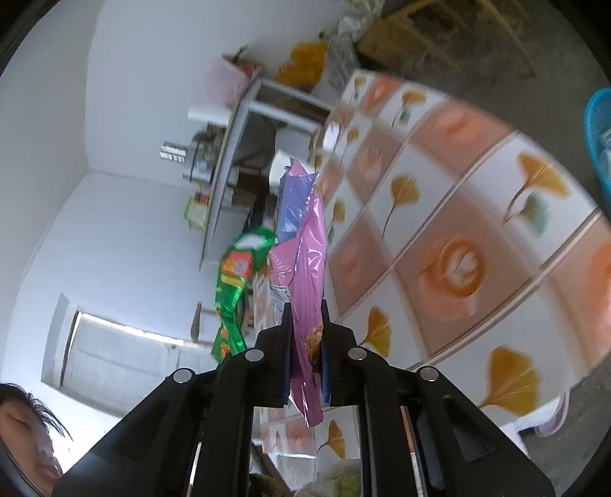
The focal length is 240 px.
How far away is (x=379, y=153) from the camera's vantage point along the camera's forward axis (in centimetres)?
27.1

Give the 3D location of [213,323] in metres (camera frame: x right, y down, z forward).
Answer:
(-0.743, 0.586, 1.798)

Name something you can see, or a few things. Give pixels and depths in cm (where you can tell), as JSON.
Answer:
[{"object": "blue basket", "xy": [595, 137]}, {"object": "tablecloth", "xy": [458, 245], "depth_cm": 14.9}]

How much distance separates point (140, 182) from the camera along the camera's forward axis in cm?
226.8

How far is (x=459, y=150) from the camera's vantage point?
0.156 metres

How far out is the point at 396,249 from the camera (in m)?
0.214

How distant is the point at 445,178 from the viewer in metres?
0.169

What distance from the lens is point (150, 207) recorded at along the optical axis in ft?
7.259

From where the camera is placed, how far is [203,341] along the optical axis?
169.2cm

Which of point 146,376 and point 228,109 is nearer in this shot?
point 228,109

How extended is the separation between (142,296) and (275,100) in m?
1.989

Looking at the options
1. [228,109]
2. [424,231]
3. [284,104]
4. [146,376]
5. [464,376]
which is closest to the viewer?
[464,376]

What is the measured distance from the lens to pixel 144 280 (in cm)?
186.5

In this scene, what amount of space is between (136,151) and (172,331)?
1.972 meters

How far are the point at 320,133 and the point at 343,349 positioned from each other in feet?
1.391

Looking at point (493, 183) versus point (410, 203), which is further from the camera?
point (410, 203)

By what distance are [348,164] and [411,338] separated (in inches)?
10.57

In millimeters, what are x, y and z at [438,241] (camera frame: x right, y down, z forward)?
(110, -9, 169)
